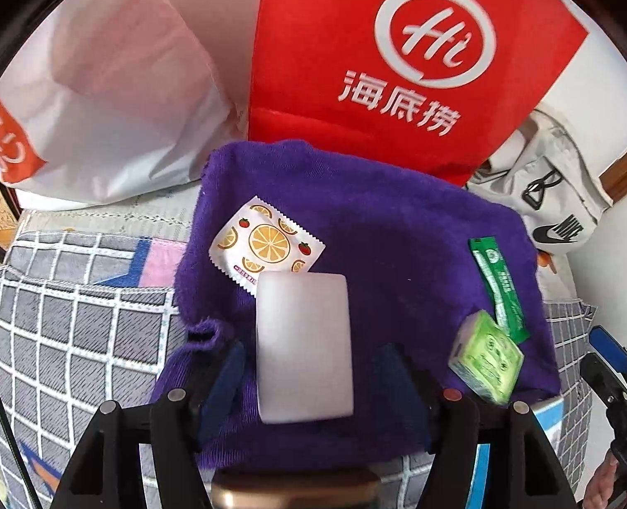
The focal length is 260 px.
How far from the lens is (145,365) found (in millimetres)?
124

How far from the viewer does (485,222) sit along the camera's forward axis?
0.237 meters

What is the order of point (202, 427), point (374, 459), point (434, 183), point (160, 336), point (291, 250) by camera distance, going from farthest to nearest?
point (434, 183) → point (291, 250) → point (160, 336) → point (374, 459) → point (202, 427)

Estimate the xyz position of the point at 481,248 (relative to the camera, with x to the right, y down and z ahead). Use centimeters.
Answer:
(18.0, -1.0, 23.2)

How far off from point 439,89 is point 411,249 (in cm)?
13.7

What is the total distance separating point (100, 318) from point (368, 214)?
224 mm

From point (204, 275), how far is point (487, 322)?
0.212 m

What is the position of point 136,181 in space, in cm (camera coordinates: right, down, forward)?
(-12.5, -5.6, 14.6)

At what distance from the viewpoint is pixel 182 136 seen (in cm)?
15.2

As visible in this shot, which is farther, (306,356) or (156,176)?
(156,176)

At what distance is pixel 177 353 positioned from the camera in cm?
10.3

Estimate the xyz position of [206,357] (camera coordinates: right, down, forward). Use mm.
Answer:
(-51, 48, 107)

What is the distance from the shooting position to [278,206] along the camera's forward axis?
0.612 ft

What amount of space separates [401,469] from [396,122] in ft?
0.871

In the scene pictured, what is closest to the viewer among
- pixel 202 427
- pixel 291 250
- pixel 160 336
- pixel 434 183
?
pixel 202 427

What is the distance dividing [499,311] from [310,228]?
203 mm

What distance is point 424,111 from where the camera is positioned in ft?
0.531

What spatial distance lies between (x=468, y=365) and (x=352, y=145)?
19.9 centimetres

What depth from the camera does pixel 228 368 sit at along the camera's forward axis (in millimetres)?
88

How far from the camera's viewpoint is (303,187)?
194 millimetres

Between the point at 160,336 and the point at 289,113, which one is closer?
the point at 160,336

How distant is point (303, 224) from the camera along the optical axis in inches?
7.45

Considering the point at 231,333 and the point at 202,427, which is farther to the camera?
the point at 231,333
